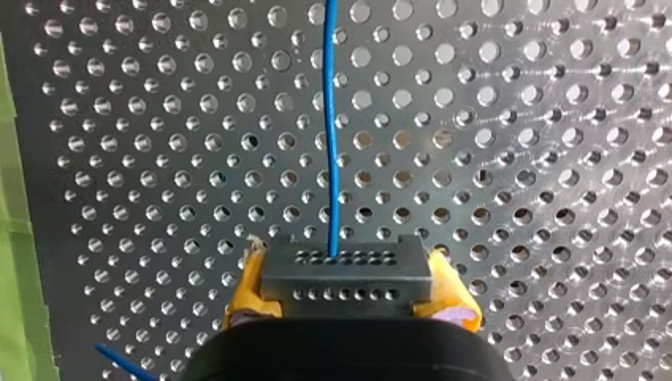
Estimate the distance from the camera to the table at [514, 159]. No need to be exact.
24 centimeters.
Please tell me the depth of the spot at [97, 232] as seen from the camera. No need to be exact.
28 centimeters.
The spot at [127, 161] is less than 10 centimeters from camera, true? Answer yes or no.
No.
